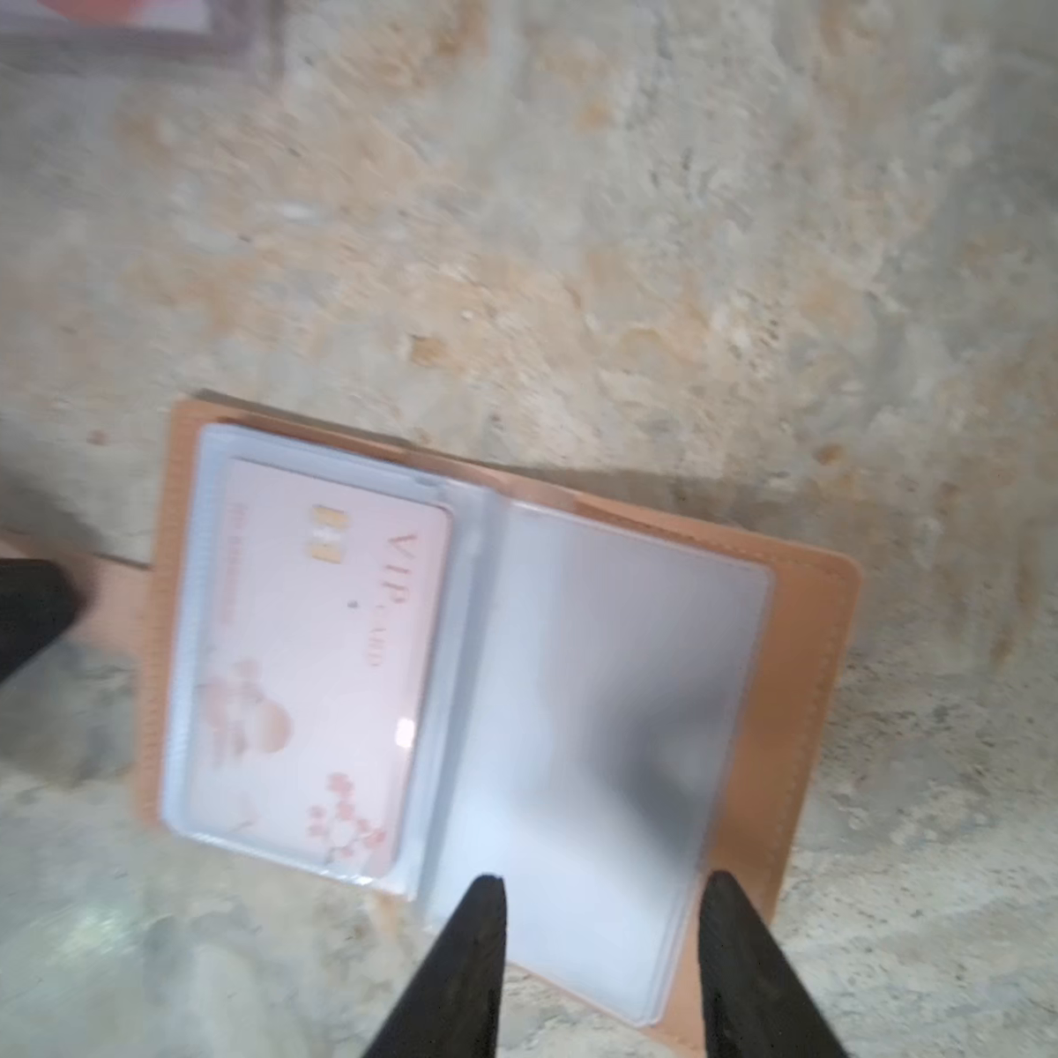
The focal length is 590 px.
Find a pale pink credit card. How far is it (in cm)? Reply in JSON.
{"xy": [331, 556], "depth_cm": 14.3}
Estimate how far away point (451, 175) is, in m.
0.13
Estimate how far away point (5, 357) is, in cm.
14.8
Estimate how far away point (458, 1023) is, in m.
0.07
